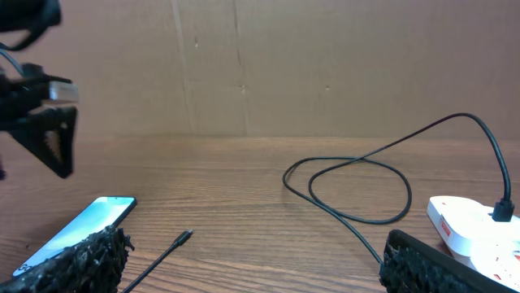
Q1. Please say if the phone is on the left or right of the tool. Answer in a sentence.
A1. Measured against the claw, the phone lies left.

Q2. Robot, how far forward along the tool axis is the phone from your fingertips? In centimeters, please. Answer in a sentence.
A2. The forward offset of the phone from the gripper's fingertips along the gripper's pointing direction is 25.2 centimetres.

